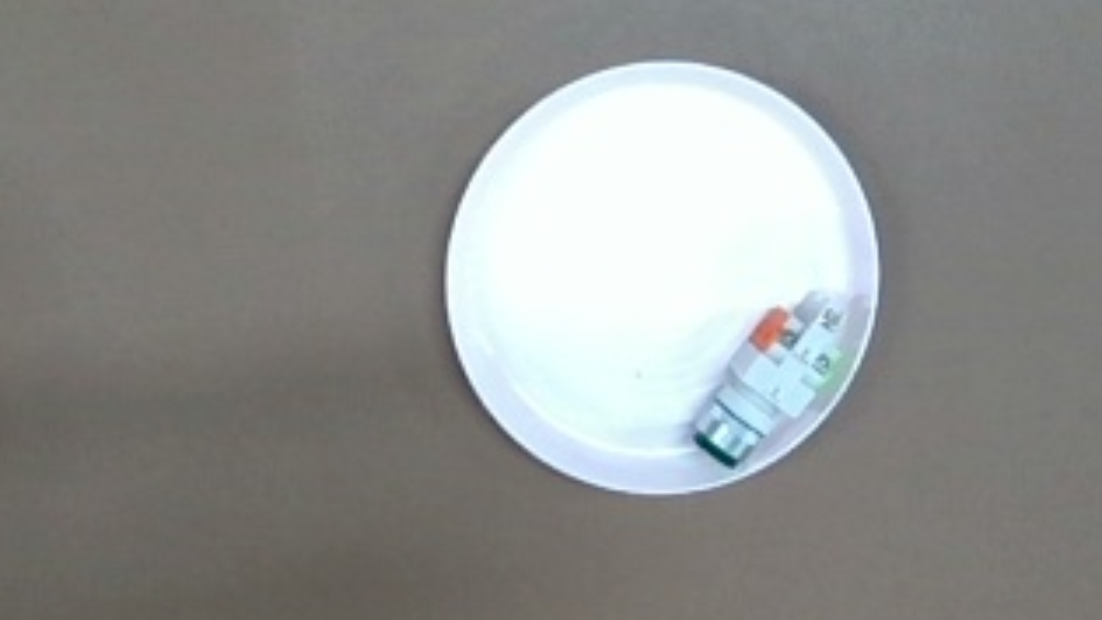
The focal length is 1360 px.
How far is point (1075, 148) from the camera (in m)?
0.578
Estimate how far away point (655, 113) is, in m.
0.572
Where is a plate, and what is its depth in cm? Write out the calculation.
Position in the image: (662, 204)
Edges: (446, 278), (879, 278)
Apparent size = 879 - 446 = 433 px
Physical size ≈ 18.5 cm
Distance from the camera = focal length × physical size / apparent size = 1360 × 18.5 / 433 = 58.1 cm
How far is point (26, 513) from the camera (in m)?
0.625
